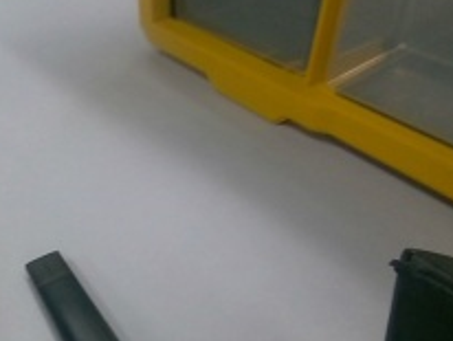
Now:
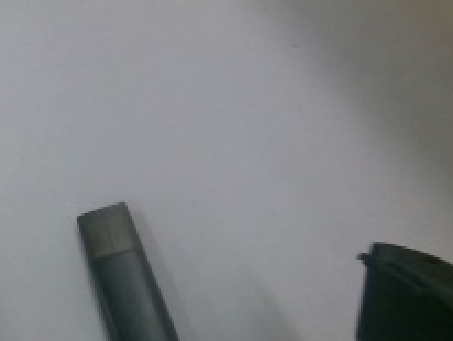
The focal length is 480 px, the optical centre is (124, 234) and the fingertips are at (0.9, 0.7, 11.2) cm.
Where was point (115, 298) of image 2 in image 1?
[57, 309]
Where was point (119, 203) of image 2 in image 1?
[54, 251]
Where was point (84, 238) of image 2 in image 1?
[32, 277]
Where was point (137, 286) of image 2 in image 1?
[73, 296]
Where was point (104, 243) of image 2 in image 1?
[46, 275]
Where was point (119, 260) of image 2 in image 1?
[58, 284]
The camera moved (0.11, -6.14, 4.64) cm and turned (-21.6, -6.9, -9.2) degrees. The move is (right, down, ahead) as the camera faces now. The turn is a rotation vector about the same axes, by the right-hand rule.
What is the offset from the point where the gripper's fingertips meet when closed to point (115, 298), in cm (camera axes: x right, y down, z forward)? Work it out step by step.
Match in image 1: (57, 309)
Lens distortion: small
Without the rotation = (57, 309) rotated by (21.6, 6.9, 9.2) degrees = (119, 119)
Disparity in y = 119 - 298 = -179 px
Pixels from centre = 119 - 234 = -115 px
Depth = (focal length * move down - pixels from centre * move ahead) / disparity = (480 * (-6.14) - (-115) * 4.64) / (-179) = (-2947.2 - (-533.6)) / (-179) = -2413.6 / (-179) = 13.5 cm
Right of the camera = (x - centre x) * depth / focal length = (115 - 124) * 13.5 / 480 = -0.3 cm
Down from the camera = (y - centre y) * depth / focal length = (298 - 234) * 13.5 / 480 = 1.8 cm
Offset = (right, down, depth) - fingertips = (-0.3, 1.8, 13.5) - (0.9, 0.7, 11.2) = (-1.2, 1.1, 2.3) cm
Is that point where the fingertips would close? no
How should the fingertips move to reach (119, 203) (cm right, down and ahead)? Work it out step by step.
Match in image 1: (54, 251)
Lens distortion: small
Without the rotation = (54, 251) rotated by (21.6, 6.9, 9.2) degrees = (123, 57)
Disparity in y = 57 - 203 = -146 px
Pixels from centre = 57 - 234 = -177 px
Depth = (focal length * move down - pixels from centre * move ahead) / disparity = (480 * (-6.14) - (-177) * 4.64) / (-146) = (-2947.2 - (-821.28)) / (-146) = -2125.92 / (-146) = 14.6 cm
Right of the camera = (x - centre x) * depth / focal length = (119 - 124) * 14.6 / 480 = -0.2 cm
Down from the camera = (y - centre y) * depth / focal length = (203 - 234) * 14.6 / 480 = -0.9 cm
Offset = (right, down, depth) - fingertips = (-0.2, -0.9, 14.6) - (0.9, 0.7, 11.2) = (-1.1, -1.6, 3.4) cm
Is that point where the fingertips would close? no
